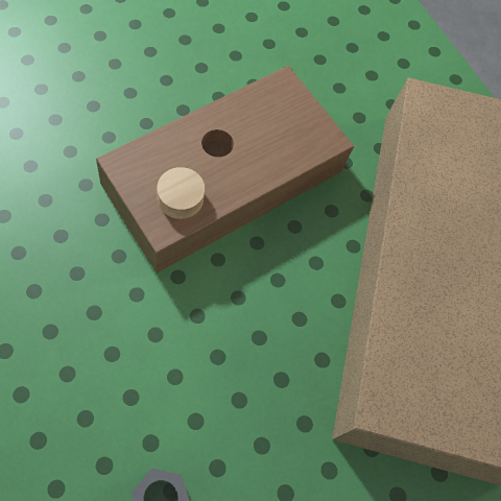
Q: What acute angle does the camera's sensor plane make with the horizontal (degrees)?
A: 24 degrees
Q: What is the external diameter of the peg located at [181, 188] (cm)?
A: 2.6 centimeters
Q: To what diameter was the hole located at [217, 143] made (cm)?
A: 1.9 centimeters
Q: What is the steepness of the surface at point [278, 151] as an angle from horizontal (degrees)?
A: 0 degrees
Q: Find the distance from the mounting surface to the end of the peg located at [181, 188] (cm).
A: 1.2 centimeters
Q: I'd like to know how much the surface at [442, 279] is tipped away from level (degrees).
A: 0 degrees
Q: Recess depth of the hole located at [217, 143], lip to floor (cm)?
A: 1.4 centimeters
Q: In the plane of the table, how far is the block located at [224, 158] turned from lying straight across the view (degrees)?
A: 34 degrees
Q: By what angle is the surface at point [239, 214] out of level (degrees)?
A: 89 degrees
